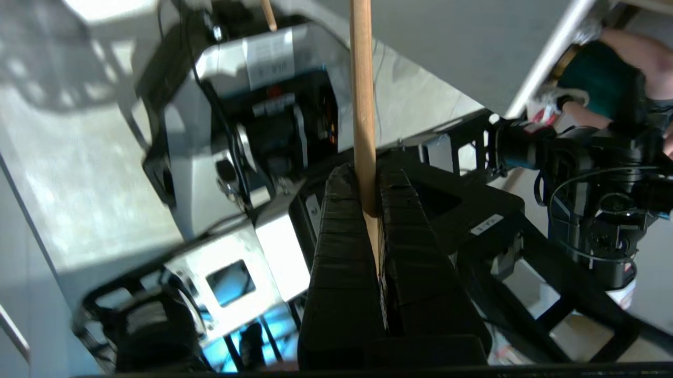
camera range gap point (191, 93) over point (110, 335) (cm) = 23.3
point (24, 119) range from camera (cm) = 74.7
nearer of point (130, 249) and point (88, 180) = point (88, 180)
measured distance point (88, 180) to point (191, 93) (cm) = 50.1
